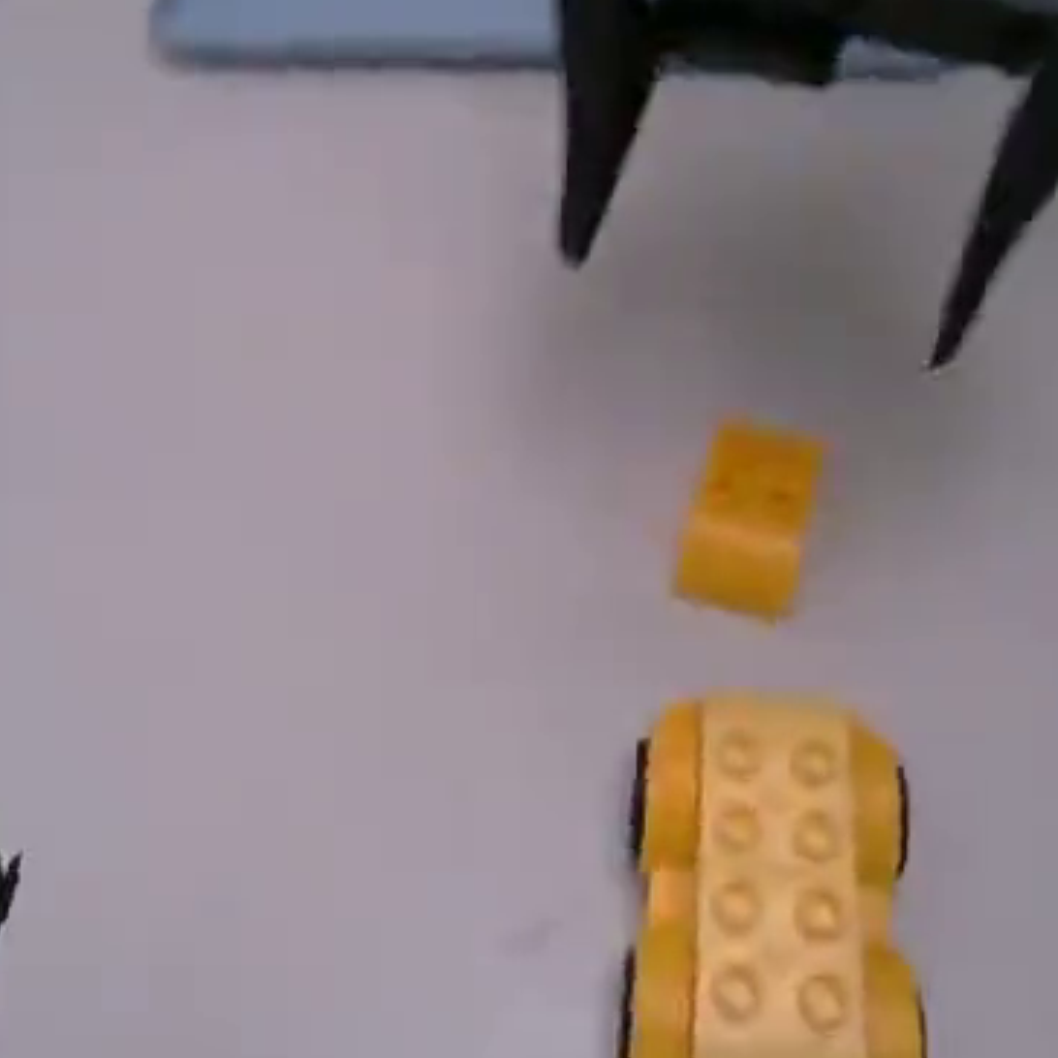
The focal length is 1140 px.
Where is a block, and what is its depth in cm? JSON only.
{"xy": [748, 515], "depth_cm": 30.8}
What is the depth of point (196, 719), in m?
0.30
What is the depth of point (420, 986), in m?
0.25
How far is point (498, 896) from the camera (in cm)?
26.4
